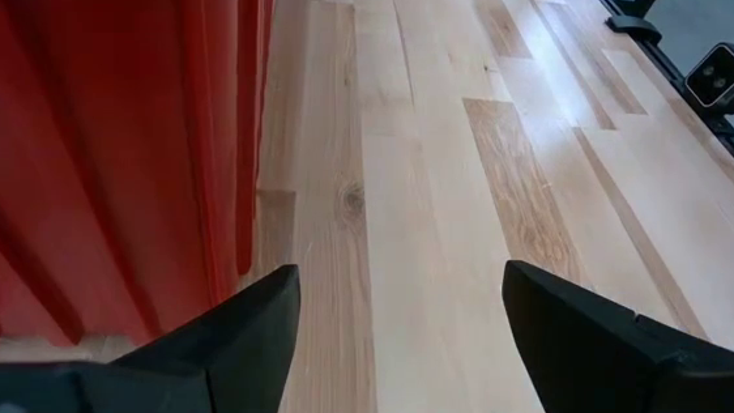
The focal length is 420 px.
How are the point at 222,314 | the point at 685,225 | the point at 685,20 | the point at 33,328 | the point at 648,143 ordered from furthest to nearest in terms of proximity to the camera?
the point at 685,20 → the point at 648,143 → the point at 685,225 → the point at 33,328 → the point at 222,314

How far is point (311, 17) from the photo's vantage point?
1.314 feet

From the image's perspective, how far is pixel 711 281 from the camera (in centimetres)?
26.9

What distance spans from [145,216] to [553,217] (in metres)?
0.248

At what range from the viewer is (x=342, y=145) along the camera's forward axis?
0.297 meters

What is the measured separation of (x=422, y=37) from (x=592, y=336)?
0.385 meters

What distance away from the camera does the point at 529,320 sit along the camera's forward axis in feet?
0.304

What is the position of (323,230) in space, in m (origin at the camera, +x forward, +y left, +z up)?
(0.249, 0.026, -0.014)

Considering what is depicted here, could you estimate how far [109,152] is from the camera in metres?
0.110

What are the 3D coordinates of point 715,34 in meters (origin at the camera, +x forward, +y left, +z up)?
(2.359, -1.961, 0.968)

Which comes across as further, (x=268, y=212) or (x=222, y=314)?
(x=268, y=212)

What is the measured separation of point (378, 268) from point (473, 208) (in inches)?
3.25

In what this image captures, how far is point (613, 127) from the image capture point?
36.2 cm

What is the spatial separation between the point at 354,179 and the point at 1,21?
0.207 meters

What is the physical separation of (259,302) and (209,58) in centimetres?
5.7

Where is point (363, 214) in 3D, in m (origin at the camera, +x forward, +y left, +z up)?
(0.261, 0.002, -0.005)

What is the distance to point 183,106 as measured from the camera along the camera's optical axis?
100 millimetres

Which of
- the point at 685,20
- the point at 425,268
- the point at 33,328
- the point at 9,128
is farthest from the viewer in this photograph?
the point at 685,20

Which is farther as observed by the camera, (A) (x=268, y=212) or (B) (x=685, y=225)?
(B) (x=685, y=225)

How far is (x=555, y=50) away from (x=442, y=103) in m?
0.177

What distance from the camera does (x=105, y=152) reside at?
110 mm

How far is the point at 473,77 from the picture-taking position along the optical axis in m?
0.377

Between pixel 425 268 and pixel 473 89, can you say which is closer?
pixel 425 268
